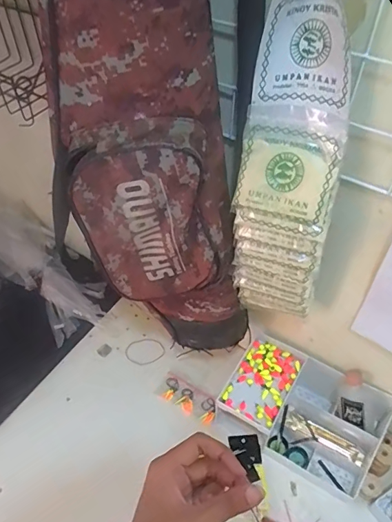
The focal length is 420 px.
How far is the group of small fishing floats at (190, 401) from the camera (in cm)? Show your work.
Endpoints: (162, 384), (215, 415)
Physical size ≈ 10.6 cm
Apparent size = √((215 − 162)² + (415 − 384)²) = 61 px
Depth = focal length × physical size / apparent size = 420 × 10.6 / 61 = 73.0 cm
